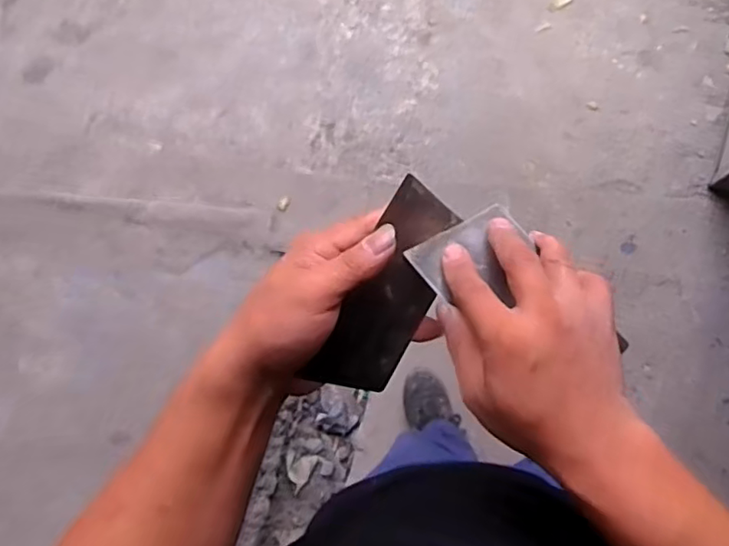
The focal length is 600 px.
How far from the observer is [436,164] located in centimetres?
146.6

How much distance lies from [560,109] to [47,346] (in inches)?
52.68

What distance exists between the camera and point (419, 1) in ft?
5.319

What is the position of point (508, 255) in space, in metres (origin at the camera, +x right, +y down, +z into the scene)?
(0.086, -0.011, 0.347)

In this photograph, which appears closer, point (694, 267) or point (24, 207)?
point (694, 267)

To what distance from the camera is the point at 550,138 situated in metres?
1.380

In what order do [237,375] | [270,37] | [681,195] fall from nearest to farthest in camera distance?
[237,375]
[681,195]
[270,37]

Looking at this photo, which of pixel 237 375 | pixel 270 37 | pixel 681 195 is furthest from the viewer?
pixel 270 37

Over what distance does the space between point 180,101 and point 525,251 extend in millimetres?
1455

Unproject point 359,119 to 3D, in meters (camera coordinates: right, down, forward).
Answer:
(-0.006, -0.384, 1.494)

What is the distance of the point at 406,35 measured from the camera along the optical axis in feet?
5.192

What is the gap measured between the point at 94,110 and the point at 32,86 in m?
0.195

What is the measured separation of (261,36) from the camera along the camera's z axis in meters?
1.617

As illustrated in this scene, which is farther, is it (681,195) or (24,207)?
(24,207)

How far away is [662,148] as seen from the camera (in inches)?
52.69

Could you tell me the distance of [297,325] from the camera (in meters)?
0.345

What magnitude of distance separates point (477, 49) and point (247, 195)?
27.19 inches

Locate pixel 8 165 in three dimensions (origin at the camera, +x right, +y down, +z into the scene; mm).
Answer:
(-850, -271, 1634)

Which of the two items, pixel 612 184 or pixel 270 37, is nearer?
pixel 612 184

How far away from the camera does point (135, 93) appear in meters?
1.642

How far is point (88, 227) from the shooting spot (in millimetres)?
1580

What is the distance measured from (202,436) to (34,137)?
1.516 metres

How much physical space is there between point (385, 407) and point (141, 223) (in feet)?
2.428
